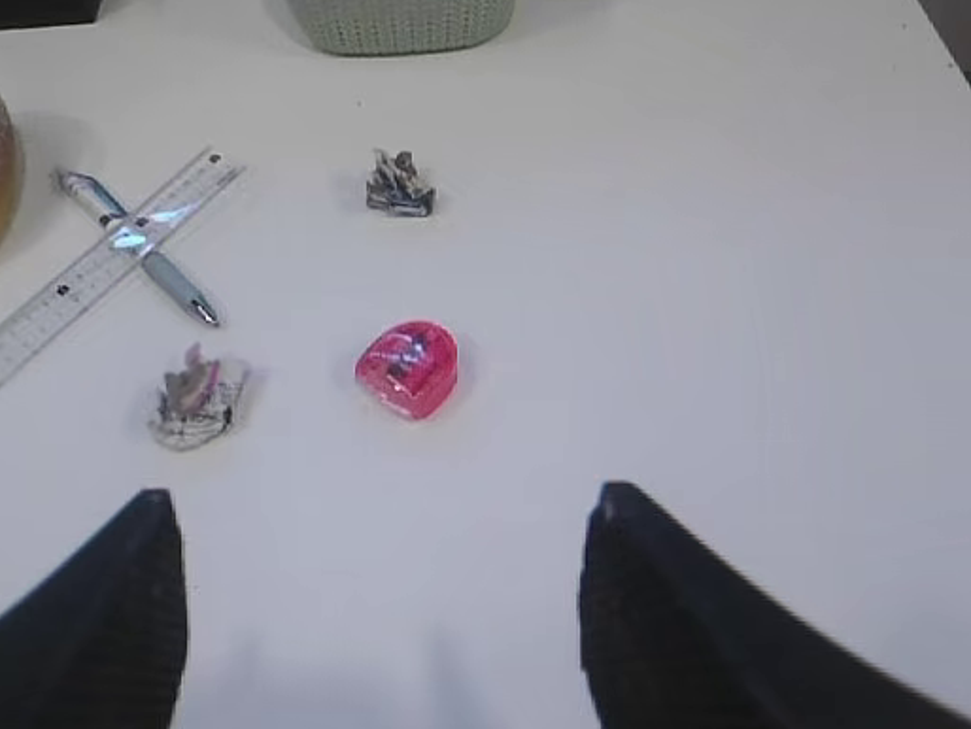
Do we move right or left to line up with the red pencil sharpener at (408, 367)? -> right
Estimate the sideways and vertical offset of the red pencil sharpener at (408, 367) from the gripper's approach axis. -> 1.8 cm to the right / 10.2 cm down
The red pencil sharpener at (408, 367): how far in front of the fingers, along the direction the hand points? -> approx. 23.7 cm
